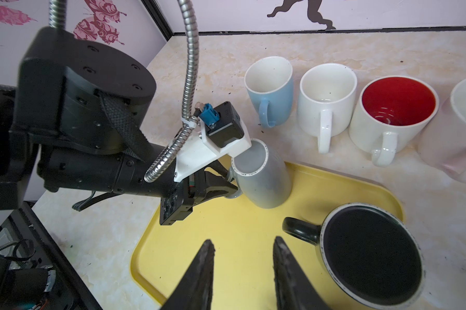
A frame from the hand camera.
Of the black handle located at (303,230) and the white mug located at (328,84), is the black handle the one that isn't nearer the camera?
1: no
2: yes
1
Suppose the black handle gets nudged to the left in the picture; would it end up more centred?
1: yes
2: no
1
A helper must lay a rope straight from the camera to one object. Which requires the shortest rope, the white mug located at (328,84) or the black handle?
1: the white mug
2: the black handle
2
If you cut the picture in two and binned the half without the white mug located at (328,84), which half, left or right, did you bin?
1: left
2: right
1
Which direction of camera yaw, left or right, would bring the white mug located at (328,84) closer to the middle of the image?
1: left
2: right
2
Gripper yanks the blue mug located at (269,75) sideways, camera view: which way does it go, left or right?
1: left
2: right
1
